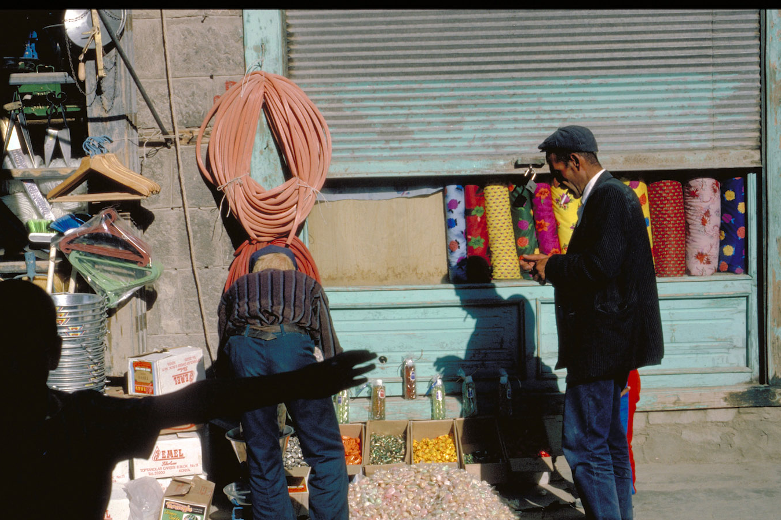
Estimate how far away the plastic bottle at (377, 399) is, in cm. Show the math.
Endpoints: (377, 379), (377, 420)
Real size ≈ 31.6 cm
Apparent size = 420 - 379 = 41 px
Focal length ≈ 730 px
Distance = focal length × real size / apparent size = 730 × 31.6 / 41 = 562.6 cm
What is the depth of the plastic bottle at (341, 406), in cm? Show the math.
Endpoints: (340, 391), (346, 423)
Real size ≈ 25.7 cm
Apparent size = √((346 - 340)² + (423 - 391)²) = 33 px
Distance = focal length × real size / apparent size = 730 × 25.7 / 33 = 568.5 cm
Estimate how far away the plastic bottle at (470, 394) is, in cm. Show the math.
Endpoints: (469, 375), (469, 417)
Real size ≈ 32.1 cm
Apparent size = 417 - 375 = 42 px
Distance = focal length × real size / apparent size = 730 × 32.1 / 42 = 557.9 cm
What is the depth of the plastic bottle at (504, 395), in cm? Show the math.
Endpoints: (504, 369), (505, 416)
Real size ≈ 35.9 cm
Apparent size = √((505 - 504)² + (416 - 369)²) = 47 px
Distance = focal length × real size / apparent size = 730 × 35.9 / 47 = 557.6 cm
